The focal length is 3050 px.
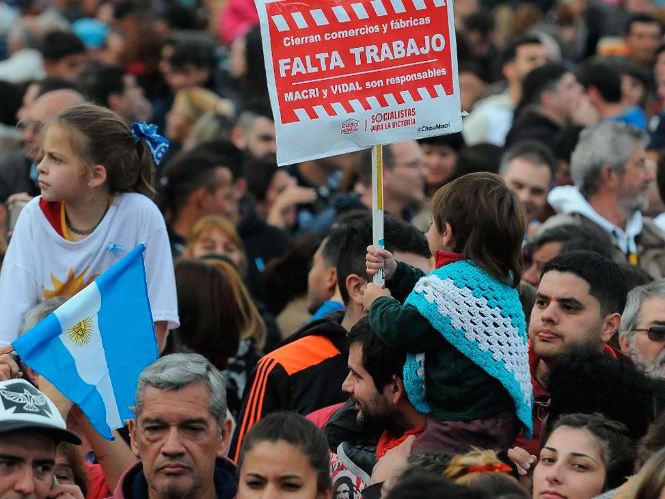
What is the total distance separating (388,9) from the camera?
13.2m

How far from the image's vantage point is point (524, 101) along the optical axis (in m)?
27.0

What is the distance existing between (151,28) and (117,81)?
24.5 feet

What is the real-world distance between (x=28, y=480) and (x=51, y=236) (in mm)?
3473

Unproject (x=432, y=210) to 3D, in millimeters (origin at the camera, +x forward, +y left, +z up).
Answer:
(12625, -413, 160)

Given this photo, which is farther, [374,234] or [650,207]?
[650,207]

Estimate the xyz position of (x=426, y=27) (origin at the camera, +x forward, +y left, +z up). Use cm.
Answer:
(1328, -41, 97)

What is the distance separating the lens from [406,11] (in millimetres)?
13235

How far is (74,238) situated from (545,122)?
36.9ft

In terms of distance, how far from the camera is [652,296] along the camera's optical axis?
15.2 metres

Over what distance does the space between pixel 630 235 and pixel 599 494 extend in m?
8.57

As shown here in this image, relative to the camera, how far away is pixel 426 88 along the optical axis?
1331 centimetres

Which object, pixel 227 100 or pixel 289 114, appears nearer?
pixel 289 114

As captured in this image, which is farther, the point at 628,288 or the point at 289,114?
the point at 628,288

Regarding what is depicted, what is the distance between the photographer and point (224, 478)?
12179 millimetres

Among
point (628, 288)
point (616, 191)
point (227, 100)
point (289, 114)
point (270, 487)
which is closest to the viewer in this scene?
point (270, 487)

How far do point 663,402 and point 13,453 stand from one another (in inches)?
120

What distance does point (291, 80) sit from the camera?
13219mm

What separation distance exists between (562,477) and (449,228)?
1370 millimetres

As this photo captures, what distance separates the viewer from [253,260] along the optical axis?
22156mm

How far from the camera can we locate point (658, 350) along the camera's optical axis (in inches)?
585

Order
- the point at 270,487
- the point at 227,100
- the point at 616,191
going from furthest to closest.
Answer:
1. the point at 227,100
2. the point at 616,191
3. the point at 270,487

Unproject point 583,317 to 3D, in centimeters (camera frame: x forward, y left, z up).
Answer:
(1378, -113, -31)
